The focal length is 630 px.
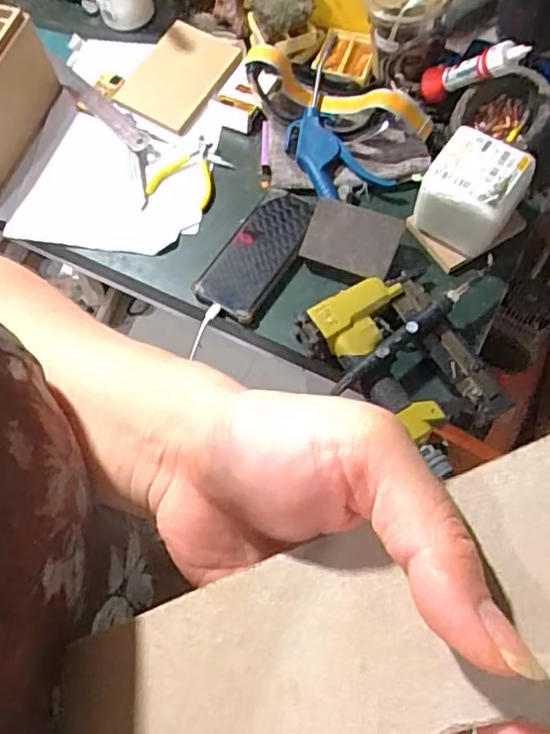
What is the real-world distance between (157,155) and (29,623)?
2.297 ft

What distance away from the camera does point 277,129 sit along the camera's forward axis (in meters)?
0.763

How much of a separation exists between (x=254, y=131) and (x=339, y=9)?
0.926 ft

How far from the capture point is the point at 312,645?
0.163 m

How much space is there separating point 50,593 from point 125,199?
66.0 cm

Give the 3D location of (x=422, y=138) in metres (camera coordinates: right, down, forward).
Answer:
(0.169, -0.262, 0.723)

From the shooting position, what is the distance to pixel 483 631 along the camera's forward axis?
0.131 m

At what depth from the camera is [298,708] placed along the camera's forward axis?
0.160 m

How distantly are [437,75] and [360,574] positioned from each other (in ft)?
2.313

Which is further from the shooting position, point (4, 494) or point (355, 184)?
point (355, 184)

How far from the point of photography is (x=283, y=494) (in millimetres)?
163

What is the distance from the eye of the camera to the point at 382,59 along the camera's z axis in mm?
743

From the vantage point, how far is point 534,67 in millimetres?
702

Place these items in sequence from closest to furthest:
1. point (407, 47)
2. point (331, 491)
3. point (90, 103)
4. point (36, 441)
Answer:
point (331, 491)
point (36, 441)
point (407, 47)
point (90, 103)

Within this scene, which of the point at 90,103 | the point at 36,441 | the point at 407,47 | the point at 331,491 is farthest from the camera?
the point at 90,103

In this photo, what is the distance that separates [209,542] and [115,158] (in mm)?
704

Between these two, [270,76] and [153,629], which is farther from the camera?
[270,76]

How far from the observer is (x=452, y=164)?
634 millimetres

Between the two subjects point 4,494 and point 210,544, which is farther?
point 210,544

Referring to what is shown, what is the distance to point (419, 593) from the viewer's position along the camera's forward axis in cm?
13.9

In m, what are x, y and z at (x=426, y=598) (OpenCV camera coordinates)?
(0.033, 0.051, 0.138)

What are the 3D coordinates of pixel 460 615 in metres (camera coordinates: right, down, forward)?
(0.039, 0.053, 0.133)

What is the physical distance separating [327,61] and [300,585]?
0.776 meters
